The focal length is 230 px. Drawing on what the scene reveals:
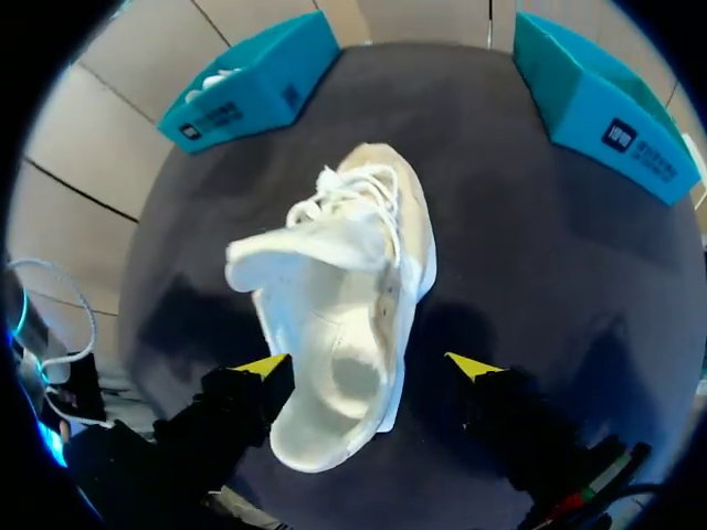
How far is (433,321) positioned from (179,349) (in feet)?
1.329

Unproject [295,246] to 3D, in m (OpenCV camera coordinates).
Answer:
(-0.024, -0.008, 0.074)

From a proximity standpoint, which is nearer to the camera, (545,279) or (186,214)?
(545,279)

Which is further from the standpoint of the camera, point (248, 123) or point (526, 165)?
point (248, 123)

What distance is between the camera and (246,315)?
263 mm

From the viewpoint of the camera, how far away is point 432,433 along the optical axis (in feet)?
0.611

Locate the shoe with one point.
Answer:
(348, 299)

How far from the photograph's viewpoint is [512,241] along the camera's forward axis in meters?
0.209

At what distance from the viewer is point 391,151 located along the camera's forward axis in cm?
20.0

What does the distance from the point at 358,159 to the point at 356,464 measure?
12.43 inches

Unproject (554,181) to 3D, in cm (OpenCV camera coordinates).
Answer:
(23.4, -11.4, 20.8)

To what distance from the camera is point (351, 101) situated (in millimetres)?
308

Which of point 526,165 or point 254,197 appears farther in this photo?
point 254,197

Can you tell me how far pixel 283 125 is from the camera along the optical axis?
0.324 m

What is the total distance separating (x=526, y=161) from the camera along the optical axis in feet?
0.727

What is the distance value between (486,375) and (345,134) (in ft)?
1.083

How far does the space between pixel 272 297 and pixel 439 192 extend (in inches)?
7.92

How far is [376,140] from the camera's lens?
275 mm
